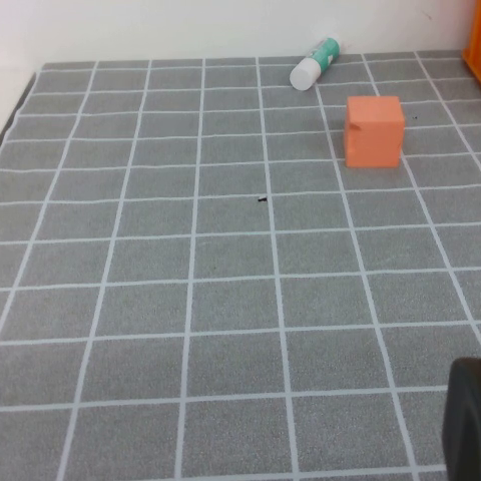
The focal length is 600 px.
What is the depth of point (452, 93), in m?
0.520
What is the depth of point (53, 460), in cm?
26.3
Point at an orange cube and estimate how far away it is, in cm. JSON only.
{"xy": [375, 120], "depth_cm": 41.2}
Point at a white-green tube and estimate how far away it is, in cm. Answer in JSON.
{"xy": [313, 65], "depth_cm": 53.2}
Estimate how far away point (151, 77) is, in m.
0.560
